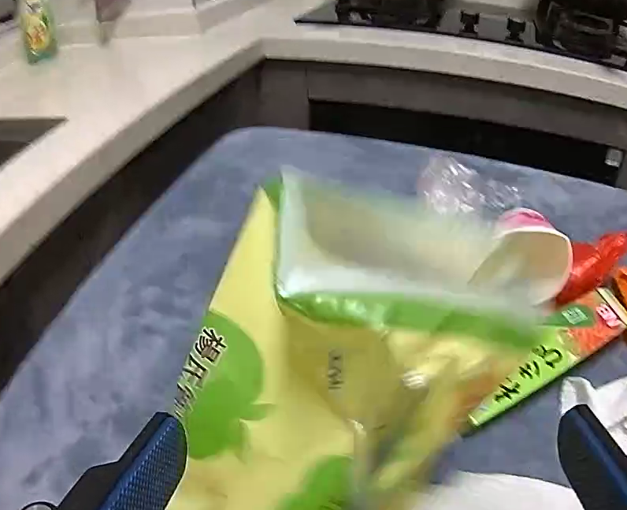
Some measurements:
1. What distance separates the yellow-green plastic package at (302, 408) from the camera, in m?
Roughly 0.138 meters
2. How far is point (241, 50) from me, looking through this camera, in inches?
Roughly 29.3 inches
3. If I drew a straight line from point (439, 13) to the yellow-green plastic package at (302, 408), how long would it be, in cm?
Roughly 98.9 centimeters
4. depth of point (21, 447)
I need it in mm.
Roughly 279 millimeters
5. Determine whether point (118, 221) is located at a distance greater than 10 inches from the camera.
Yes
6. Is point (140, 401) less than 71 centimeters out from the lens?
Yes
